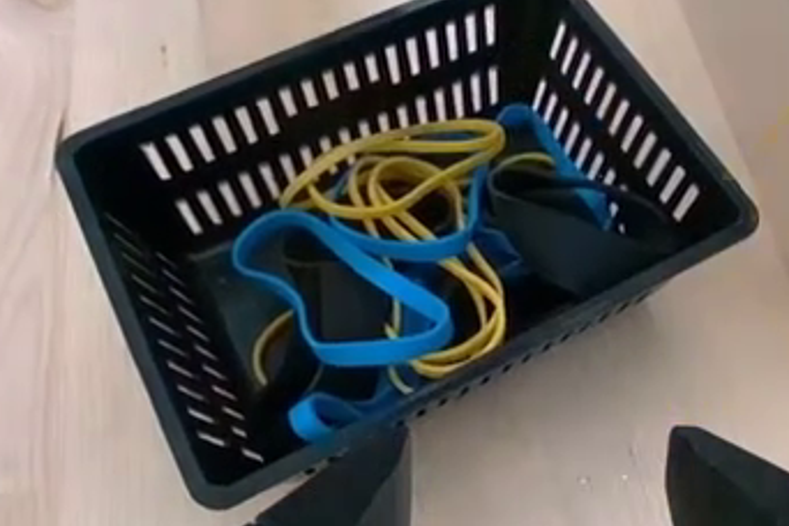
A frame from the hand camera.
Query: Would the small black basket go between two walls 20 cm apart? (yes/no)
Result: Yes
Query: How far does the small black basket lie from the point of view of this shot (cm)?
Result: About 22 cm from the camera.
